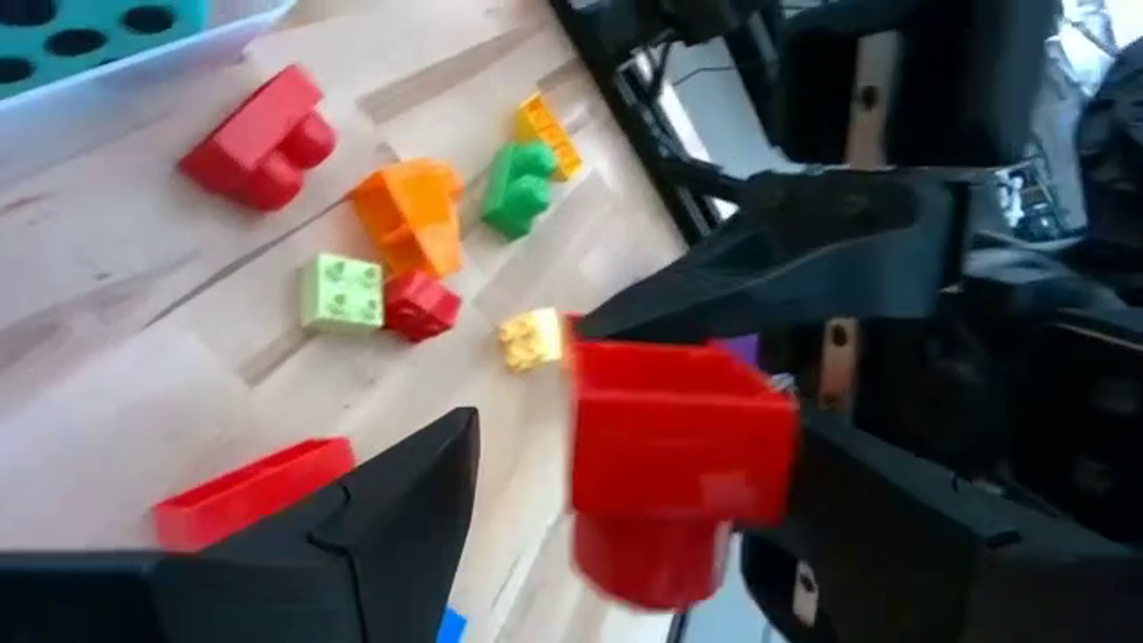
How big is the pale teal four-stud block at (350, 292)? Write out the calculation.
Physical span ≈ 3.5 cm
Endpoints: (302, 292), (381, 292)
Span in the image = 381 - 302 = 79 px
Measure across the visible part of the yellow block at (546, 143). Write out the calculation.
Physical span ≈ 6.3 cm
Endpoints: (520, 106), (570, 177)
Span in the image = sqrt((570 - 520)^2 + (177 - 106)^2) = 87 px
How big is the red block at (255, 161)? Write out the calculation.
Physical span ≈ 5.9 cm
Endpoints: (221, 194), (316, 106)
Span in the image = sqrt((316 - 221)^2 + (194 - 106)^2) = 129 px
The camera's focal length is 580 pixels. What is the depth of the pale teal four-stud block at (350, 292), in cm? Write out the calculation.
Depth = focal length * physical span / span in the image = 580 * 3.5 / 79 = 25.7 cm
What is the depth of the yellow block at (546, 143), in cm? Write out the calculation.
Depth = focal length * physical span / span in the image = 580 * 6.3 / 87 = 42.0 cm
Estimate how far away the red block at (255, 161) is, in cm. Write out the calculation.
Depth = focal length * physical span / span in the image = 580 * 5.9 / 129 = 26.5 cm
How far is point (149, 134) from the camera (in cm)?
23.9
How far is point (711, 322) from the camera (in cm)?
12.2
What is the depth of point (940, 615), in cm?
6.5
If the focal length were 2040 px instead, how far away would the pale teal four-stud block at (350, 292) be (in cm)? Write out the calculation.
Depth = focal length * physical span / span in the image = 2040 * 3.5 / 79 = 90.4 cm
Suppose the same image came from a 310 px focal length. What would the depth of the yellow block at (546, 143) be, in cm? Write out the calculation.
Depth = focal length * physical span / span in the image = 310 * 6.3 / 87 = 22.4 cm
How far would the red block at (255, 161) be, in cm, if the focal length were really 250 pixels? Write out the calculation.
Depth = focal length * physical span / span in the image = 250 * 5.9 / 129 = 11.4 cm
